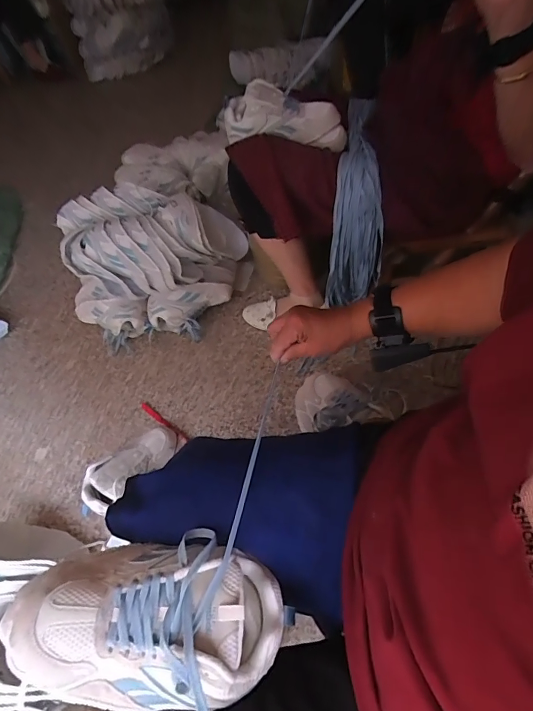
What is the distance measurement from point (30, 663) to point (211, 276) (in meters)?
0.92

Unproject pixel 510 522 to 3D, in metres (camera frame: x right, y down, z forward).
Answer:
(0.138, 0.094, 0.226)

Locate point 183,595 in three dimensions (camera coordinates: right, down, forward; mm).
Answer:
(-71, 206, 348)

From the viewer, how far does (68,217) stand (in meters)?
1.07

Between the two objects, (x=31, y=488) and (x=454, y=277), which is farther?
(x=31, y=488)

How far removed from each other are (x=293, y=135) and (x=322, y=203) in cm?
14.3

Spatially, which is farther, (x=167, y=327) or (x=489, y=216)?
(x=167, y=327)

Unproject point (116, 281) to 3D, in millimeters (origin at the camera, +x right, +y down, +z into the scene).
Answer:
(-373, -187, 1003)

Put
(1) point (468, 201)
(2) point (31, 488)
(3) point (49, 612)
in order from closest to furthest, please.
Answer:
(3) point (49, 612), (1) point (468, 201), (2) point (31, 488)

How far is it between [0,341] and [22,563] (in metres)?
0.70

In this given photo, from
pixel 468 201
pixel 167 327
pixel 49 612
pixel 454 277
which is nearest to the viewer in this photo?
pixel 49 612

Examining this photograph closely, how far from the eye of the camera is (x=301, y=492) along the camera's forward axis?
0.40 meters

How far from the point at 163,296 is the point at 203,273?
0.13 metres

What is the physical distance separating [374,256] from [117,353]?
2.339ft

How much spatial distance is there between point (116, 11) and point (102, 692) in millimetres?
2845

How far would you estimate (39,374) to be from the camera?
1.10 metres

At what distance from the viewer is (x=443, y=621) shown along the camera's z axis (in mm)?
251

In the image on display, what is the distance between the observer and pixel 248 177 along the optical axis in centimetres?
80.9

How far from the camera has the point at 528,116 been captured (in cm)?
49.9

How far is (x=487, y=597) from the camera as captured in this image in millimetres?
231

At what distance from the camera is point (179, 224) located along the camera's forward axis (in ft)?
3.25

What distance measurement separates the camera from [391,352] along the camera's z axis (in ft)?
1.58
